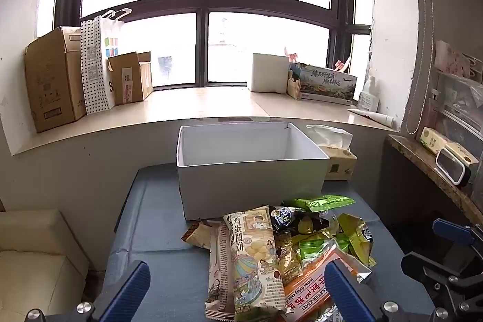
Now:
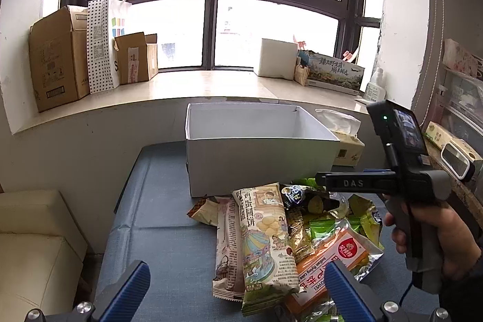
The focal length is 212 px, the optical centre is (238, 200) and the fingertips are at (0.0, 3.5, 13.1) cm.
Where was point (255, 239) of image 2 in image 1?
[243, 263]
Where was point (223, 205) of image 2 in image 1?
[215, 229]
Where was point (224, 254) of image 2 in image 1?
[215, 277]
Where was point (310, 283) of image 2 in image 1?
[298, 304]
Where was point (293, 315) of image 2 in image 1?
out of view
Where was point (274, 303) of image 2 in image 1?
out of view
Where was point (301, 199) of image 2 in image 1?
[290, 220]
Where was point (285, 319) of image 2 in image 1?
out of view
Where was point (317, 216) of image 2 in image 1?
[307, 236]
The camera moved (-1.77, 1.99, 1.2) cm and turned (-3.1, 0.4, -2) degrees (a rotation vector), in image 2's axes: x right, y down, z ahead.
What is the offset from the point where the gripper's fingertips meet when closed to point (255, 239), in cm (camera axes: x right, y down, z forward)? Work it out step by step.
In image 1: (243, 263)
Lens distortion: too large to triangulate
Estimated depth ≈ 25.7 cm
Right of the camera = (x - centre x) * depth / focal length = (255 - 238) * 25.7 / 212 = 2.1 cm
Down from the camera = (y - centre y) * depth / focal length = (239 - 200) * 25.7 / 212 = 4.7 cm
From the fingertips = (right, down, depth) - fingertips = (2.1, 4.7, 25.7) - (0.0, 3.5, 13.1) = (2.1, 1.2, 12.6) cm
Between the fingers? no
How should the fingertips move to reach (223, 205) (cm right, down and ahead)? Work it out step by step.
In image 1: (215, 229)
Lens distortion: small
Without the rotation = (215, 229) rotated by (3.1, -0.4, 2) degrees = (213, 217)
Disparity in y = 217 - 205 = 12 px
Pixels from centre = 217 - 200 = 17 px
Depth = (focal length * move down - pixels from centre * move ahead) / disparity = (212 * 1.99 - 17 * 1.2) / 12 = (421.88 - 20.4) / 12 = 401.48 / 12 = 33.5 cm
Right of the camera = (x - centre x) * depth / focal length = (223 - 238) * 33.5 / 212 = -2.4 cm
Down from the camera = (y - centre y) * depth / focal length = (205 - 200) * 33.5 / 212 = 0.8 cm
From the fingertips = (right, down, depth) - fingertips = (-2.4, 0.8, 33.5) - (0.0, 3.5, 13.1) = (-2.4, -2.7, 20.4) cm
Between the fingers? no
